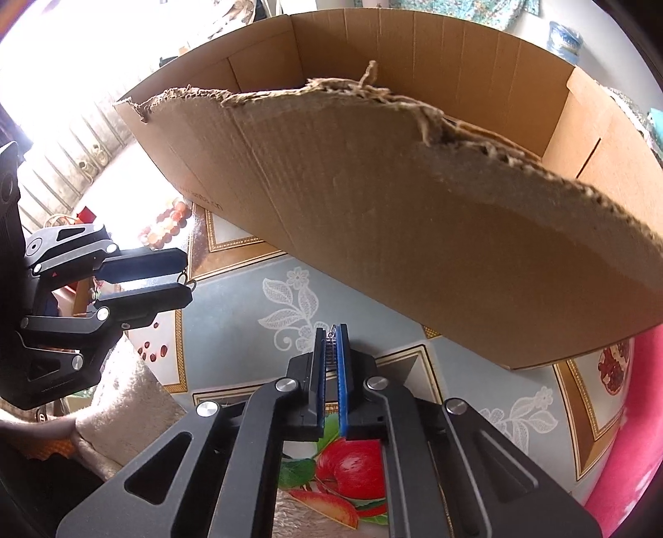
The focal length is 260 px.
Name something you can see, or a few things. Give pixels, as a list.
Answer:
- silver charm [330, 347]

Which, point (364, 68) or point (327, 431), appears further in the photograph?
point (364, 68)

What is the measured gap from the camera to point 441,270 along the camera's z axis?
0.238ft

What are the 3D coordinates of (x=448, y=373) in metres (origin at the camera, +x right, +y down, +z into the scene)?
(0.061, 0.051, 0.112)

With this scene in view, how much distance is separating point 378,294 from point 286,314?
5.2 cm

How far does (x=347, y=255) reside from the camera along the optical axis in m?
0.105

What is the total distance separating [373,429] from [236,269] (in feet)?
0.416

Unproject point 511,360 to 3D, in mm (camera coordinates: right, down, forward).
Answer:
(87, 42, 94)

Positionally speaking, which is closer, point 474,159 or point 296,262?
point 474,159

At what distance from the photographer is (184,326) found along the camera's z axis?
0.143 meters

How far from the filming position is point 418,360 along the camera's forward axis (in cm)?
11.8

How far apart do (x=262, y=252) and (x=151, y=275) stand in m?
0.072

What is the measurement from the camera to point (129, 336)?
14.7 cm

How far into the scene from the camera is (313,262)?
0.459ft

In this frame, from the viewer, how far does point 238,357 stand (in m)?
0.130

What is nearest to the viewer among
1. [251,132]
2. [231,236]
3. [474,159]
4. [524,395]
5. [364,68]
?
[474,159]

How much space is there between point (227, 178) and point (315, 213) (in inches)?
1.95

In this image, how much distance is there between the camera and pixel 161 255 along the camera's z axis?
11.9 centimetres
